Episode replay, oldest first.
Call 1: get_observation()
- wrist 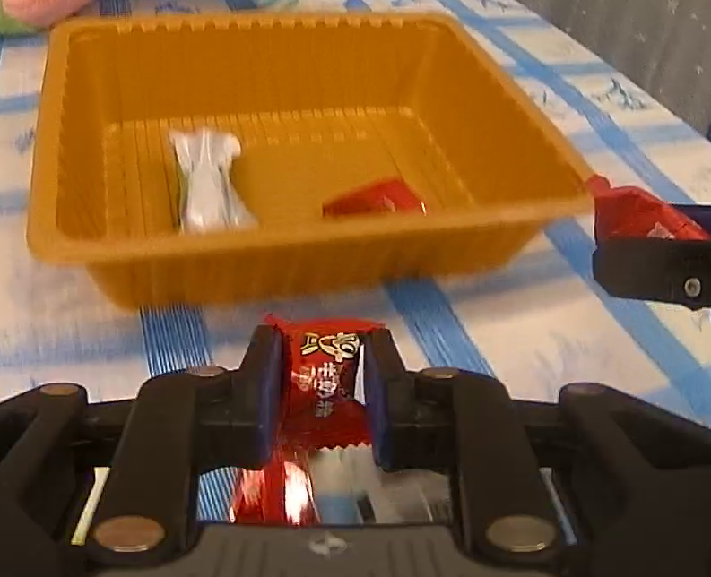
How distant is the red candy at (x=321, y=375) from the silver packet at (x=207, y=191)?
21.5 cm

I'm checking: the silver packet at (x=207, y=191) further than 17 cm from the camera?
yes

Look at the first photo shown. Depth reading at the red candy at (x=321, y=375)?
13.9 cm

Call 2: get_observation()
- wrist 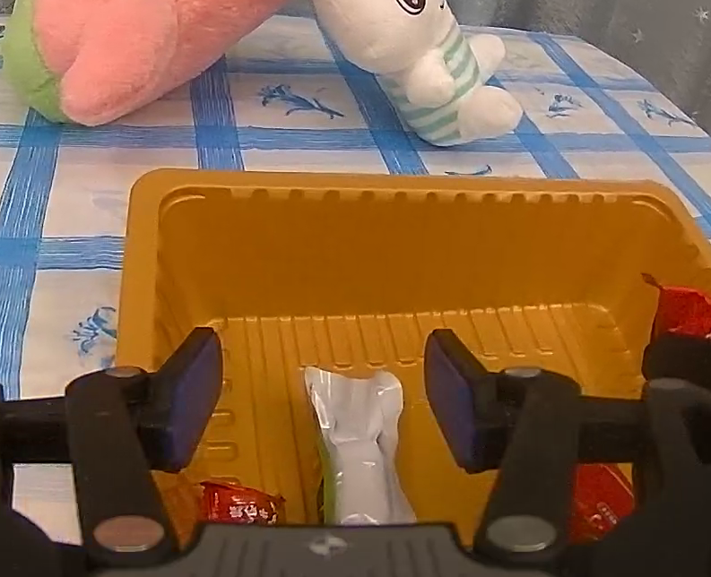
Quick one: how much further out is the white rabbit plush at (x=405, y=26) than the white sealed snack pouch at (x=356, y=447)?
12.5 cm

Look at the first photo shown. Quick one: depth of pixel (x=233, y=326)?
30.7 cm

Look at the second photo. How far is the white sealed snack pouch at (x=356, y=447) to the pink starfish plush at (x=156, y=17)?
25.4 cm

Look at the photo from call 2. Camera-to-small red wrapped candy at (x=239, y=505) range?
21.8 cm

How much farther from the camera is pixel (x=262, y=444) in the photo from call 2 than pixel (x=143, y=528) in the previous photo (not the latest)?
20.0 cm

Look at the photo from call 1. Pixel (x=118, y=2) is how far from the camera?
56.4 cm

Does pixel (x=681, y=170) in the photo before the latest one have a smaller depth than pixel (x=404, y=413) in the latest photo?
no

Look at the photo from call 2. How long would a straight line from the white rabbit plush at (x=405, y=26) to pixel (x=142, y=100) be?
15.8 cm

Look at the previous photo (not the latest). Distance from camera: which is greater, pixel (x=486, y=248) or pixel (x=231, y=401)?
pixel (x=486, y=248)

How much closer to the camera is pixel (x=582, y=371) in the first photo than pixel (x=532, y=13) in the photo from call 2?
40.0 cm

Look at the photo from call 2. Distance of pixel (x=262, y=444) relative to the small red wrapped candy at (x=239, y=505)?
4.8 cm

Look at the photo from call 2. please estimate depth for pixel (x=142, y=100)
34.5 cm

